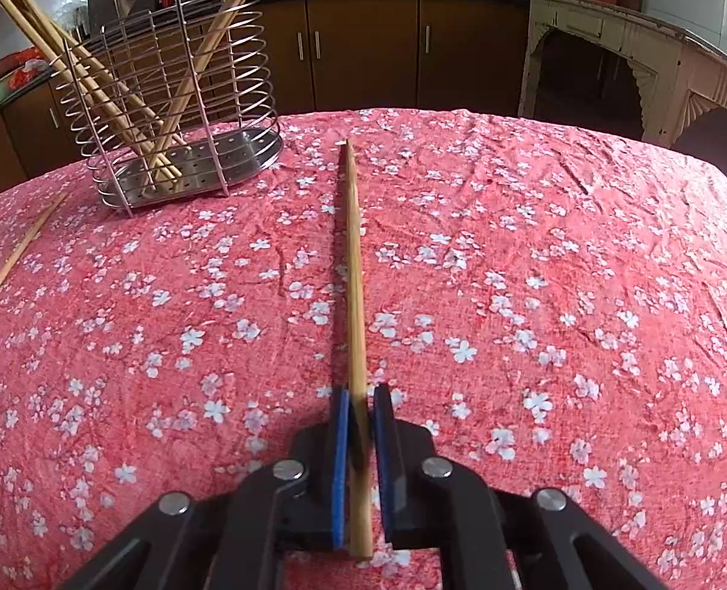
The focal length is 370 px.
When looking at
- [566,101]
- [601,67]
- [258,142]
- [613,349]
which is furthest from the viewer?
[601,67]

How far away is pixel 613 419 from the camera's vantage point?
119 mm

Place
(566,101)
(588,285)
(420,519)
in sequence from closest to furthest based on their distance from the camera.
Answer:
(420,519), (588,285), (566,101)

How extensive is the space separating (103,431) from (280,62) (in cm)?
134.4

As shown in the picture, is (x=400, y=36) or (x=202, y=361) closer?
(x=202, y=361)

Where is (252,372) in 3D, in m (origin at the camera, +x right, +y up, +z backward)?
(-0.044, -0.031, -0.140)

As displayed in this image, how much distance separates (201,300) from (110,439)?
79 mm

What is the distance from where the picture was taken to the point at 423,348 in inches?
5.75

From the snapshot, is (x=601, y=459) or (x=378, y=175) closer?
(x=601, y=459)

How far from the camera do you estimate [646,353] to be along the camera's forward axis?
13.8 centimetres

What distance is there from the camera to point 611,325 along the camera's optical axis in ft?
0.49

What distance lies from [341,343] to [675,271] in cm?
21.9

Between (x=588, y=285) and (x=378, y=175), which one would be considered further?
(x=378, y=175)

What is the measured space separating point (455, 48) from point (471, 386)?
136.6 cm

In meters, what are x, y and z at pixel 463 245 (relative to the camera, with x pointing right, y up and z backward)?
(0.053, 0.026, -0.189)

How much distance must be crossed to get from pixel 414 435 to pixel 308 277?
0.10m

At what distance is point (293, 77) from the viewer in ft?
3.80

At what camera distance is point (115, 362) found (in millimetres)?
143

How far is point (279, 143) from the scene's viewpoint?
249 millimetres

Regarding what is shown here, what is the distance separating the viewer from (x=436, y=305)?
16.1 cm

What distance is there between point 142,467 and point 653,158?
49.8 centimetres

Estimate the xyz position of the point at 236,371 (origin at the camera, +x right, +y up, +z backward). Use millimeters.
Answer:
(-51, -31, -140)

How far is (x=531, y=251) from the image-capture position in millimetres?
186
